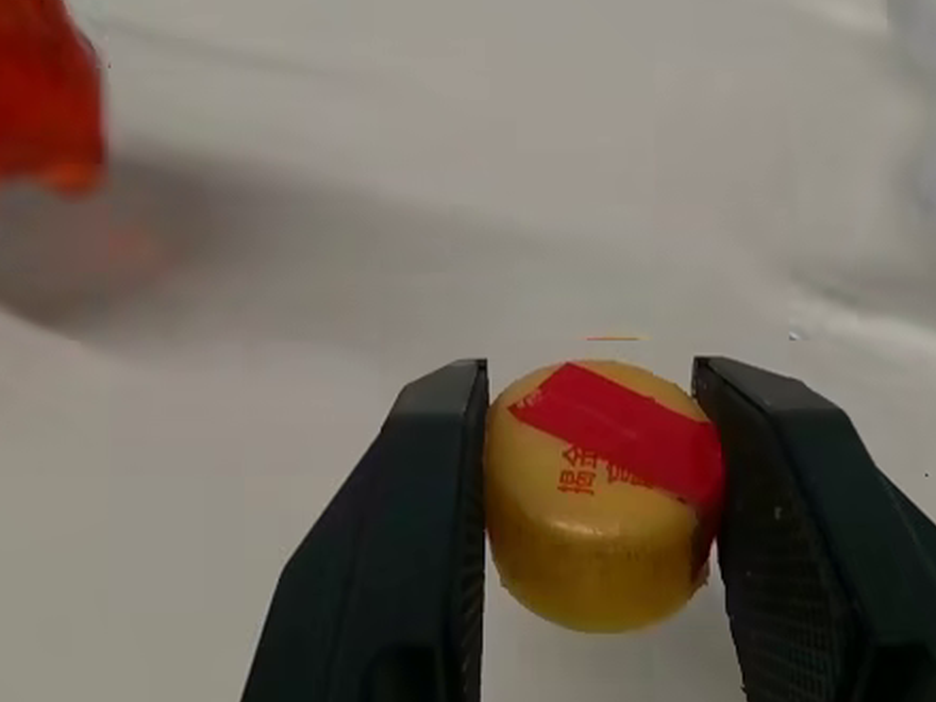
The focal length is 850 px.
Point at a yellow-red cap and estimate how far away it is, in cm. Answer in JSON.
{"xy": [605, 494], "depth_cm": 8.0}
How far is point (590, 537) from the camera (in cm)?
7.8
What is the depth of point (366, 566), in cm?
6.5
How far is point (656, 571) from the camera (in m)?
0.080
